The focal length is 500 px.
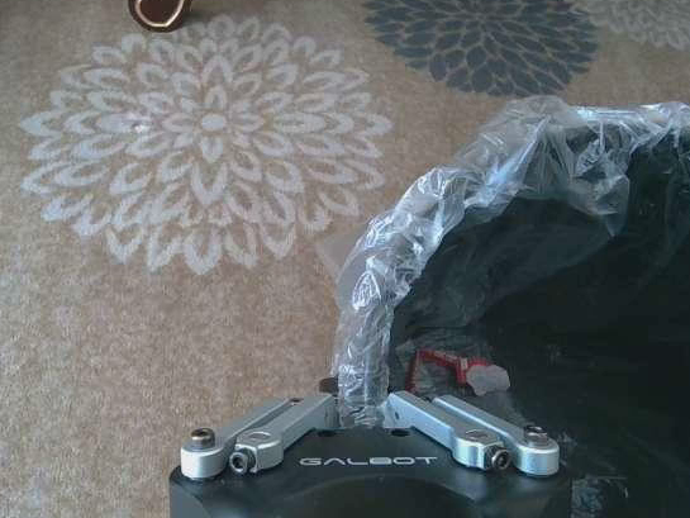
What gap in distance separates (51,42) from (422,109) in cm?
52.0

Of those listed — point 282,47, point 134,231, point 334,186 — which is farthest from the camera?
point 282,47

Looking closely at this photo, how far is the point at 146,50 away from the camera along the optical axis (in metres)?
0.690

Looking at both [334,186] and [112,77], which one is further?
[112,77]

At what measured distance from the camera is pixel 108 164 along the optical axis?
1.893 feet

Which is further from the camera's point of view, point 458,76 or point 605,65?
point 605,65

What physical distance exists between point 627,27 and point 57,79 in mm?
879

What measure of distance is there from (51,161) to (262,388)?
0.372 m

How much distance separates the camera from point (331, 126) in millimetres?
651

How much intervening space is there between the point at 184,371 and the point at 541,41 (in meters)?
0.725

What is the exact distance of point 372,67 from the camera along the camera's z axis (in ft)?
2.366

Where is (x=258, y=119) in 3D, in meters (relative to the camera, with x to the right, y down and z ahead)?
(-0.111, -0.179, 0.643)

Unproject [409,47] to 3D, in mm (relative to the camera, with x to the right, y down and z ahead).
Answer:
(96, -316, 755)

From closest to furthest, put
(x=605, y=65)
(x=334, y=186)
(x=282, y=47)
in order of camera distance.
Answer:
(x=334, y=186)
(x=282, y=47)
(x=605, y=65)

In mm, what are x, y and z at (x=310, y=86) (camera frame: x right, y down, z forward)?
(-47, -235, 686)

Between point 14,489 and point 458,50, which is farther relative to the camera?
point 458,50

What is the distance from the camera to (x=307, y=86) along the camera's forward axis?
0.685 metres

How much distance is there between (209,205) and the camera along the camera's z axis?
56.3 cm

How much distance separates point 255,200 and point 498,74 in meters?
0.422

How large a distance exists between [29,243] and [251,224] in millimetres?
233

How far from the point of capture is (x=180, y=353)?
18.40 inches

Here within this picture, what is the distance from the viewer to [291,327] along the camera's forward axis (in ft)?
1.627

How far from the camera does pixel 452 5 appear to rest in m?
0.827
